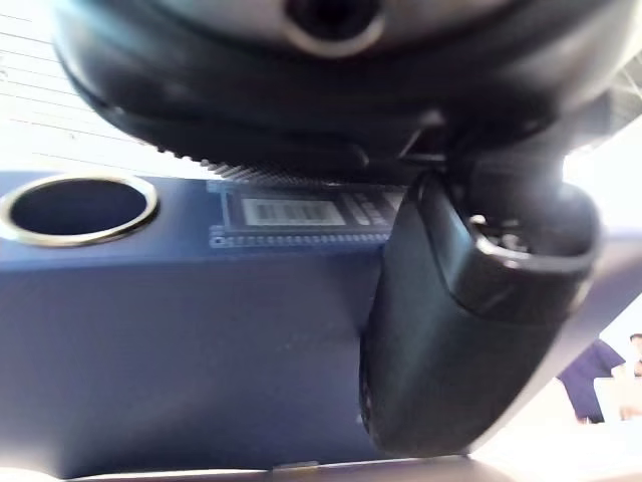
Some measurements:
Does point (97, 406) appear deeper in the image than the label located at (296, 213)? Yes
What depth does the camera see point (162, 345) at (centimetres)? 9.1 centimetres
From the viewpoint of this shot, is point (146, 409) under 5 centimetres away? No
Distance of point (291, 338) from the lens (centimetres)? 9.7 centimetres
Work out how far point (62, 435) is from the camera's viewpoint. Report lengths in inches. 4.7 inches
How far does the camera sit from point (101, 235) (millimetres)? 73 millimetres
